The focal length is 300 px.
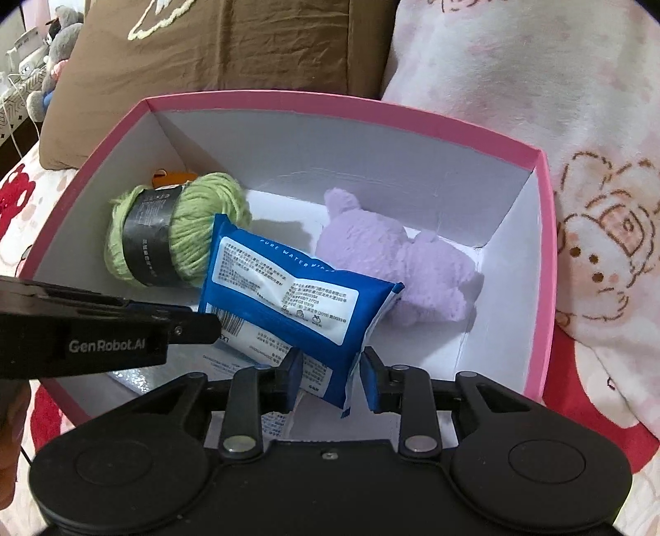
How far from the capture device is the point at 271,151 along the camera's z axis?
0.196 meters

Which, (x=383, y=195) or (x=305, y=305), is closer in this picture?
(x=305, y=305)

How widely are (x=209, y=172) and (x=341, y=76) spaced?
0.141 m

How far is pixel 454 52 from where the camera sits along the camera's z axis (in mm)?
120

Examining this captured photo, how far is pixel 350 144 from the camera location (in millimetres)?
166

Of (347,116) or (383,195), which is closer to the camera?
(347,116)

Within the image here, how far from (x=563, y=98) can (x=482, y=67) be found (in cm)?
4.7

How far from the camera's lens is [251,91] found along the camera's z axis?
0.492 ft

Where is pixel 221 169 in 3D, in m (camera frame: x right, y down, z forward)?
(-0.091, -0.098, 0.235)

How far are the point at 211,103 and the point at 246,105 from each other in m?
0.028

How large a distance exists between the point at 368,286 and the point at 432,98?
117mm

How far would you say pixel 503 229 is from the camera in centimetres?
16.3

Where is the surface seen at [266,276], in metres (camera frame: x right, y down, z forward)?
(-0.030, -0.005, 0.145)

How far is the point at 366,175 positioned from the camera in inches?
7.28

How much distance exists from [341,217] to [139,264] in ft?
0.440

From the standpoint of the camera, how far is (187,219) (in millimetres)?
161

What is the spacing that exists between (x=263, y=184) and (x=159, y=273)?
113mm

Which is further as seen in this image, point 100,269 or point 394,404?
point 100,269

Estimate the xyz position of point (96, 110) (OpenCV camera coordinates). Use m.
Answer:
(-0.278, -0.210, 0.242)

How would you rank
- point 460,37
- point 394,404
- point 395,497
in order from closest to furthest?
1. point 395,497
2. point 394,404
3. point 460,37

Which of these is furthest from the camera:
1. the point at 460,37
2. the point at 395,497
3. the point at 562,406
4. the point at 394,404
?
the point at 562,406

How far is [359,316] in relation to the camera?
125 millimetres

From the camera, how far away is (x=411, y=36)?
142 mm
